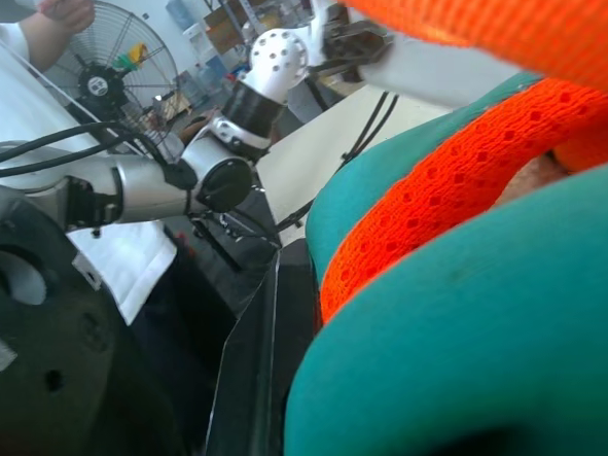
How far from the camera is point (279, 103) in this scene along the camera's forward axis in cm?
41.4

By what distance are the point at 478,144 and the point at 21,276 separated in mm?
203

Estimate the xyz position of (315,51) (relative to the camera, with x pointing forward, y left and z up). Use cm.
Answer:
(39.2, -1.1, 17.2)

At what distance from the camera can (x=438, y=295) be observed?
0.050 m

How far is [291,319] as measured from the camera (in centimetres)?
6.6

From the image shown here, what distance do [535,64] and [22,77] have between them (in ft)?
2.355

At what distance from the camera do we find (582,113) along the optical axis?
67 mm

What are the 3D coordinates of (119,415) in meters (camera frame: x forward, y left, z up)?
(0.200, 0.091, -0.093)

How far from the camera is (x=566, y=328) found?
46 mm

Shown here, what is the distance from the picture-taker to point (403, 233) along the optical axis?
6.3cm

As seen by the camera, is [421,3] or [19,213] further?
[19,213]

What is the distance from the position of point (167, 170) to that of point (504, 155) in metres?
0.361

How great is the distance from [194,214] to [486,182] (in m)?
0.377

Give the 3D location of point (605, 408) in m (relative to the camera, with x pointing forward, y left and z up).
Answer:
(0.048, -0.035, -0.021)

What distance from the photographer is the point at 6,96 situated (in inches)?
20.48

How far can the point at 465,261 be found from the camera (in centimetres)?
5.1

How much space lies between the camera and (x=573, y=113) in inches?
2.64

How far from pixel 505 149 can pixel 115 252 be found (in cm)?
57.0

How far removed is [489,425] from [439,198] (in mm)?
31

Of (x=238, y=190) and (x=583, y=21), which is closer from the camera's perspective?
(x=583, y=21)

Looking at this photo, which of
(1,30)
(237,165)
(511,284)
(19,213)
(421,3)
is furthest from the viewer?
(1,30)

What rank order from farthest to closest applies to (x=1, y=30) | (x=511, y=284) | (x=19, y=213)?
(x=1, y=30)
(x=19, y=213)
(x=511, y=284)

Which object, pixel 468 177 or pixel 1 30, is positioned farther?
pixel 1 30
